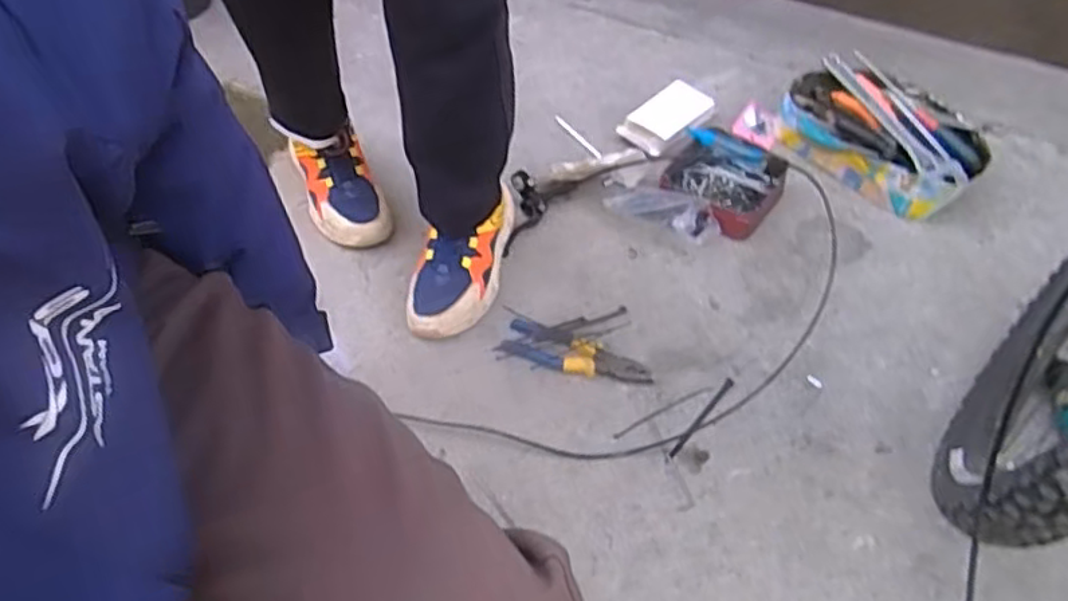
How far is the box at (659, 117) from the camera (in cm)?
127.2
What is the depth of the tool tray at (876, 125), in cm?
124.9
